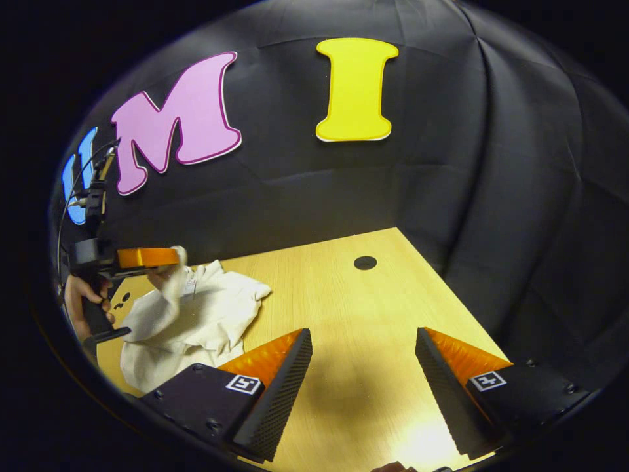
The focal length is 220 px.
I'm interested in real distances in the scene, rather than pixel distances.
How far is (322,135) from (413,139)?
220mm

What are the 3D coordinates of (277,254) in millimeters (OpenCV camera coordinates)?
(-106, 59, 583)

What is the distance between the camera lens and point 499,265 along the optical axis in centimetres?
40.9

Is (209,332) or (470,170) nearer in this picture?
(209,332)

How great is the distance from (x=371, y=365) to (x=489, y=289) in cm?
49.3

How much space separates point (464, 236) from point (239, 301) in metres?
0.631

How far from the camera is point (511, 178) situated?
1.056 ft

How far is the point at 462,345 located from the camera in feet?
0.285

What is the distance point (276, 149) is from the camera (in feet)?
1.334

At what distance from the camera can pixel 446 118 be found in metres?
0.363

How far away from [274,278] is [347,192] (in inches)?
11.78

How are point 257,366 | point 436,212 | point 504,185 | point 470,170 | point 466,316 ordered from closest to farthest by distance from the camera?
1. point 257,366
2. point 466,316
3. point 504,185
4. point 470,170
5. point 436,212

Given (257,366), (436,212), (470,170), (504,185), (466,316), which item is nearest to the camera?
(257,366)

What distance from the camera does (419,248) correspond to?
62.0cm

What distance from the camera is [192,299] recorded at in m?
0.450

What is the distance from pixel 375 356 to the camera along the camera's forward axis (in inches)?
10.30

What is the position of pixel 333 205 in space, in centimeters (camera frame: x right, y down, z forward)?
(4.6, -8.8, 52.6)

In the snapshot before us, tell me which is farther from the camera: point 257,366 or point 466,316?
point 466,316

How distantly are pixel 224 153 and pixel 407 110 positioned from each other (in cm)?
41.4

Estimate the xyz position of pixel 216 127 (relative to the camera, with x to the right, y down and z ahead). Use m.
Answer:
(-0.215, -0.249, 0.341)

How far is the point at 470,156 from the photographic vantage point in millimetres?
402

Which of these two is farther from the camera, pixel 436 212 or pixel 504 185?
pixel 436 212

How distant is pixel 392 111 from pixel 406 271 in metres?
0.415
